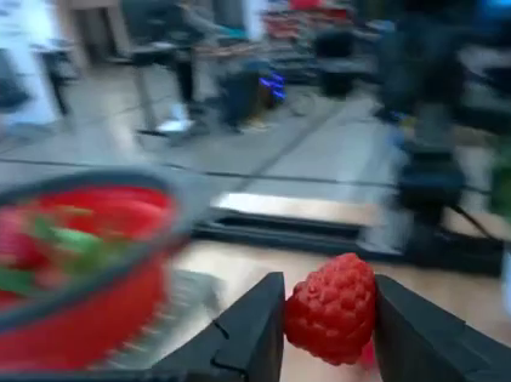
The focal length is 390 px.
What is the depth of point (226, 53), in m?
4.608
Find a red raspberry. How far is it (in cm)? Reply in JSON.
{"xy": [329, 304], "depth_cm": 9.4}
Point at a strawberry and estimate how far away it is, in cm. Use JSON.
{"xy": [9, 243], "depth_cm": 19.3}
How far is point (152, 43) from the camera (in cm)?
367.0
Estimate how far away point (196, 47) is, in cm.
375.4
